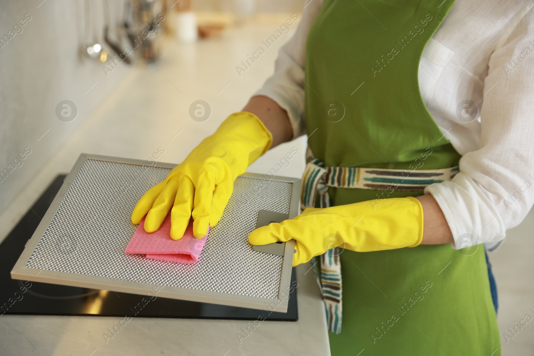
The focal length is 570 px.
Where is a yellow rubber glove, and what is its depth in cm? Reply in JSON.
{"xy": [347, 227], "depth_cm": 93.5}
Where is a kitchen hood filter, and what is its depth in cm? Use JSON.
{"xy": [109, 231], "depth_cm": 86.7}
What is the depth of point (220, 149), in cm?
102.9
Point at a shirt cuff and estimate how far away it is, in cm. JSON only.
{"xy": [468, 212], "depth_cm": 90.2}
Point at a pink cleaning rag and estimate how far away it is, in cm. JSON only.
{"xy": [167, 244], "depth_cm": 83.7}
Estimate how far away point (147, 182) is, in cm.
98.0
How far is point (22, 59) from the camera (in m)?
1.114
